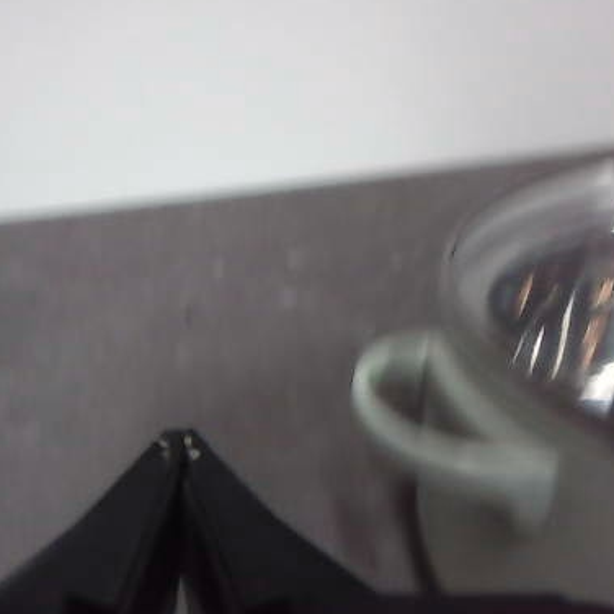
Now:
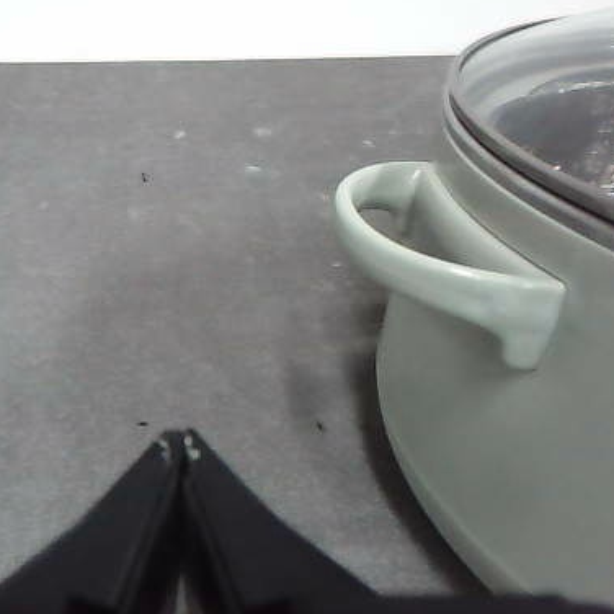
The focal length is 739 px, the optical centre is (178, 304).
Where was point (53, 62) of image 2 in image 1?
[98, 207]
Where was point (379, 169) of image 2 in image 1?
[391, 343]
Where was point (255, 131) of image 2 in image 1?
[288, 259]
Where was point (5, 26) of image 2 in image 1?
[54, 181]
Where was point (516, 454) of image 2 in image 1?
hidden
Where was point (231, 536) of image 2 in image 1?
on the gripper
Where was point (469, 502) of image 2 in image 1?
out of view
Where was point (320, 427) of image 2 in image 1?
[372, 556]
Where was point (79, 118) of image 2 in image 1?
[125, 261]
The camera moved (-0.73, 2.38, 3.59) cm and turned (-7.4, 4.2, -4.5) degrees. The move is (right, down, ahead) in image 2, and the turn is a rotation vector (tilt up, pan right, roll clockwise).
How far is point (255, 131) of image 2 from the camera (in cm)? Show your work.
Same point in image 1: (288, 259)
Lens distortion: small
With the camera's turn undone = (288, 259) rotated by (7.4, -4.2, 4.5) degrees = (241, 170)
Disparity in y = 170 − 131 = 39 px
Pixels from centre = 170 − 304 = -134 px
Depth = (focal length × move down − pixels from centre × move ahead) ÷ disparity = (739 × 2.38 − (-134) × 3.59) ÷ 39 = (1758.82 − (-481.06)) ÷ 39 = 2239.88 ÷ 39 = 57.4 cm
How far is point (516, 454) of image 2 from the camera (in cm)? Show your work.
Same point in image 1: hidden, so can't triangulate
Depth by eye ≈ 19.6 cm
